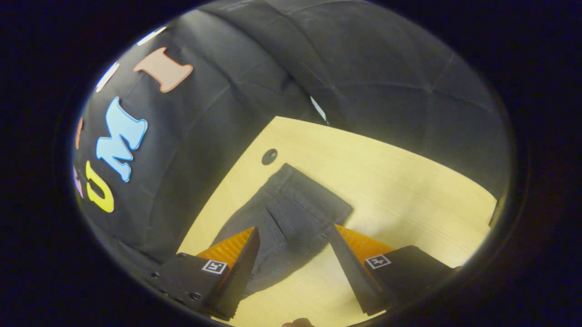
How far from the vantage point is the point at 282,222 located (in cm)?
24.6

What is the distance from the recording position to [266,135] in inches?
19.05

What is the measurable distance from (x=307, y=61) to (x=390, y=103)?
32.6cm

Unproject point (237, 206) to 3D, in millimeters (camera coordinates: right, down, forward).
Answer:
(-151, 121, 362)

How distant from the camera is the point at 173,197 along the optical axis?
0.522 meters

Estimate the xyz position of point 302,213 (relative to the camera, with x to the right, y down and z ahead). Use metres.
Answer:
(0.017, 0.090, 0.236)

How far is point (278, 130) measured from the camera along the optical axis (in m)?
0.464

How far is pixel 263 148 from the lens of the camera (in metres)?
0.449

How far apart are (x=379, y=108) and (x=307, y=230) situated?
476 mm

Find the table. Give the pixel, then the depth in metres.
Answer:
(408, 181), 0.172 metres

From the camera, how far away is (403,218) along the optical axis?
0.150m

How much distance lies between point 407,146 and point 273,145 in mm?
506

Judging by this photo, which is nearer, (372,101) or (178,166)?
(372,101)

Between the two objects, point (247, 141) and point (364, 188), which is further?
point (247, 141)

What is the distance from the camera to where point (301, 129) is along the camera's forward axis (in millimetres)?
396

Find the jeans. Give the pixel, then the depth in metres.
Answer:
(291, 218), 0.242 metres

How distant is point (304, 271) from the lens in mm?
171

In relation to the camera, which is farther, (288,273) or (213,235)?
(213,235)

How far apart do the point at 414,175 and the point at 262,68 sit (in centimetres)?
64.2
